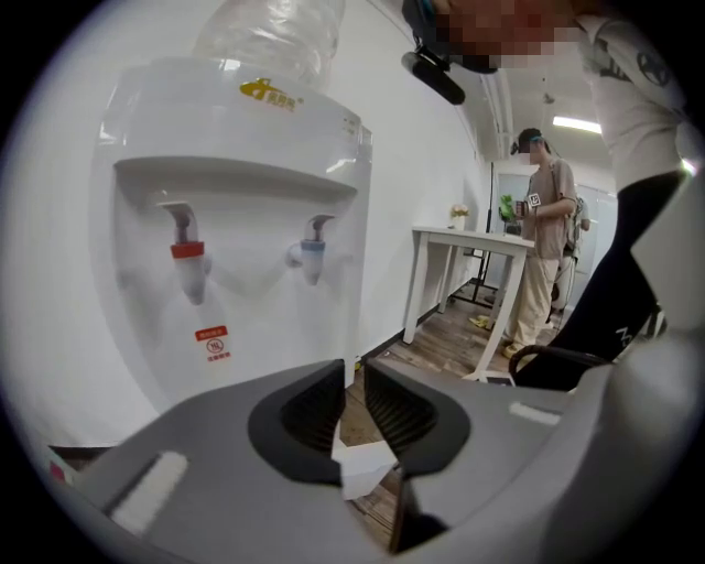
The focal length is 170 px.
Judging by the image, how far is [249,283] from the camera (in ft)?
0.538

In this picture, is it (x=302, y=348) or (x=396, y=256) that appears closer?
(x=302, y=348)

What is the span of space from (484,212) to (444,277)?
2372 millimetres

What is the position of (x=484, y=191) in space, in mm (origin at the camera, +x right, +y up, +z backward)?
(2483, 1727, -2490)

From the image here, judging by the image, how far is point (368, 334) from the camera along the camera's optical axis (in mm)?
823

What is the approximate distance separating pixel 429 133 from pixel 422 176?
0.339m

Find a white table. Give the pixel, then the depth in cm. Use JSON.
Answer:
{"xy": [463, 243], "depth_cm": 73.8}

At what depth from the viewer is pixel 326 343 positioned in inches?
10.27

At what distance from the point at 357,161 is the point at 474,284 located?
3.468 meters

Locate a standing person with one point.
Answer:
[544, 252]

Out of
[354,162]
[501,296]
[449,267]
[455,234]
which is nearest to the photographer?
[354,162]

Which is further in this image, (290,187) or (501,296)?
(501,296)

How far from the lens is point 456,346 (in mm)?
1024

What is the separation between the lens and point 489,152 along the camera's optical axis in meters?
2.424

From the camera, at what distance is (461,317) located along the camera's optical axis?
1.465 meters

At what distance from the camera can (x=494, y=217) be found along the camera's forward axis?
8.765 feet

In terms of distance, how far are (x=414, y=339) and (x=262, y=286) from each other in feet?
3.773

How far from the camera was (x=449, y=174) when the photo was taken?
3.735 feet

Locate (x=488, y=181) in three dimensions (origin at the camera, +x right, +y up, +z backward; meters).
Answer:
(2.772, 2.071, -2.586)
